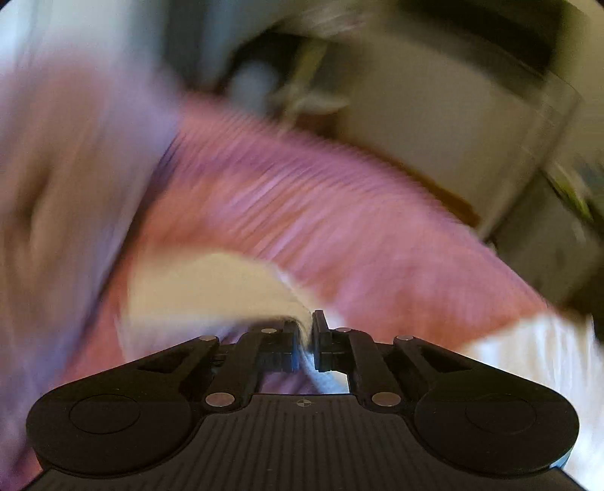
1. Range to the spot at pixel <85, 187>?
16.7 cm.
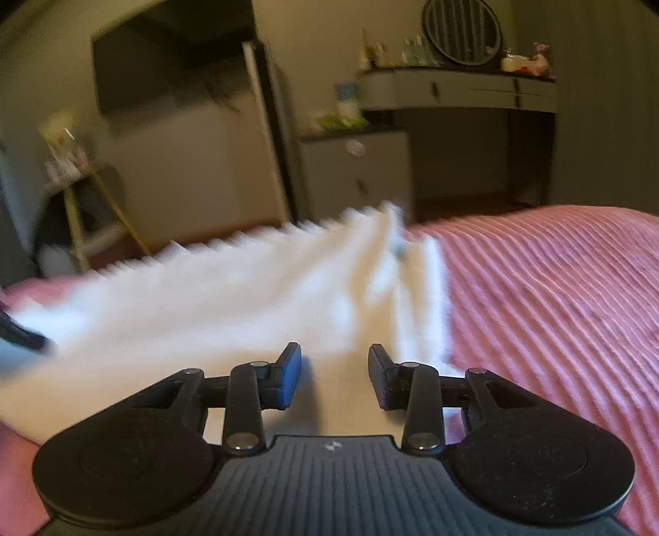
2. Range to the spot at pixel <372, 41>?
111.4 cm.
